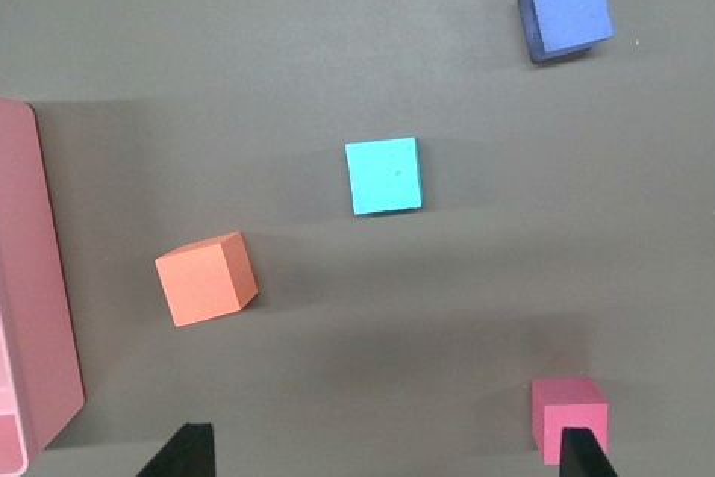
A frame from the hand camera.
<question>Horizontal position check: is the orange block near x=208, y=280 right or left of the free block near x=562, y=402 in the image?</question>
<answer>left</answer>
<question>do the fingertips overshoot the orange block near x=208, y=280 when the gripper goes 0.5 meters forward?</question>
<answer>Yep.</answer>
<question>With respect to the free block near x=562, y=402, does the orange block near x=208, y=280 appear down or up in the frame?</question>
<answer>up</answer>
